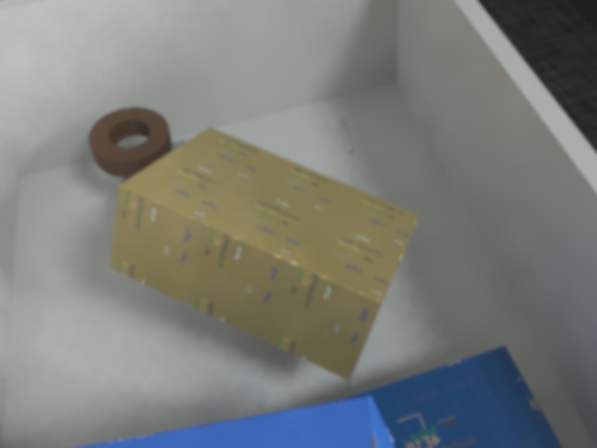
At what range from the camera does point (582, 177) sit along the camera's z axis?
0.29 meters

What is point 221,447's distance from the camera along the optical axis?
0.26m

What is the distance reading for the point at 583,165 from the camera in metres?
0.29

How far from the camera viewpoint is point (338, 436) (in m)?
0.25

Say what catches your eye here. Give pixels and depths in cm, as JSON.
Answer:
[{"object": "box", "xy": [263, 245], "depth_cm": 32.6}]

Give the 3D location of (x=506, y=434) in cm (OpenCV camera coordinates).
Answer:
(11.7, 11.7, 32.6)

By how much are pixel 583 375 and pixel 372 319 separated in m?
0.15

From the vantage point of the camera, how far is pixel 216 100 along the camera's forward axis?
1.783 feet

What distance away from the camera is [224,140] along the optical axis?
16.14 inches

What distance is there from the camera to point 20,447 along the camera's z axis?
1.386ft

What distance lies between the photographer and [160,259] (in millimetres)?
356

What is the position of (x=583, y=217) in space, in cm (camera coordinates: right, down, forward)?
(15.3, -0.4, 29.9)

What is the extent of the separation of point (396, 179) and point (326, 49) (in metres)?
0.14
